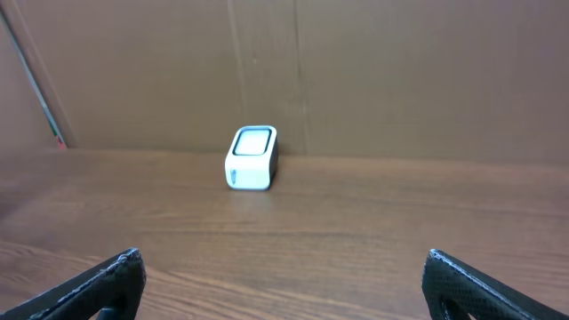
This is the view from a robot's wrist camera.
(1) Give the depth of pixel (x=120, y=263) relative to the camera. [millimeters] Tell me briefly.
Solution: The distance between the lens and pixel (x=120, y=263) is 82 mm.
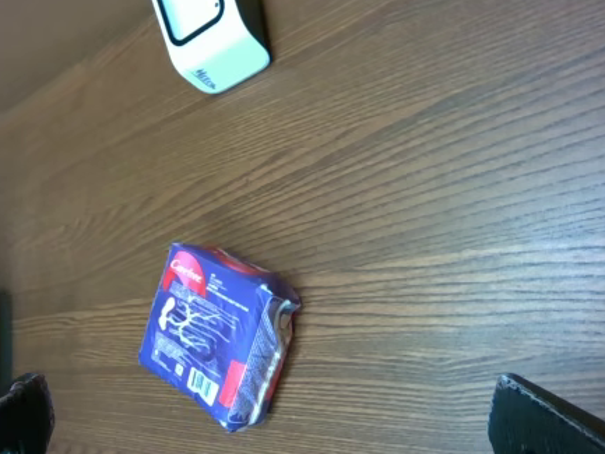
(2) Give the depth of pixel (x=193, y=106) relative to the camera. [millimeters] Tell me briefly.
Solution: The distance between the lens and pixel (x=193, y=106) is 508 mm.
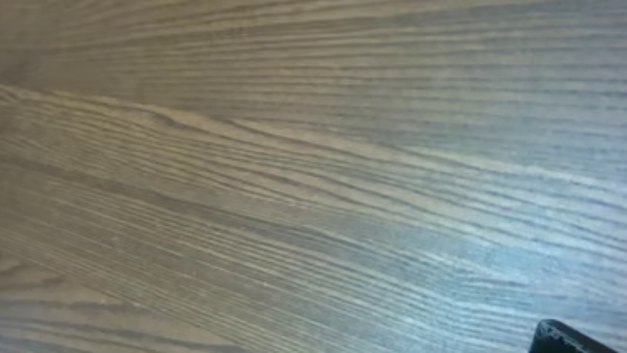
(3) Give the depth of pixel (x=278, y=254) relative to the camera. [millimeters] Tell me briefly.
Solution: The distance between the lens and pixel (x=278, y=254) is 398 mm.
